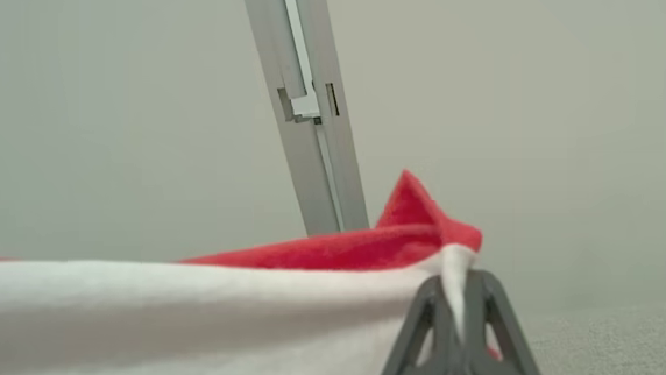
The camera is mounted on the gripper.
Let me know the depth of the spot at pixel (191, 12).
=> around 64.3 cm
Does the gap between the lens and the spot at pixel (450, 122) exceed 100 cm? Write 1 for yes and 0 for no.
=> 0
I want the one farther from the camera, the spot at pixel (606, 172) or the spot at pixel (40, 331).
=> the spot at pixel (606, 172)
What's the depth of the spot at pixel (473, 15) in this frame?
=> around 57.7 cm
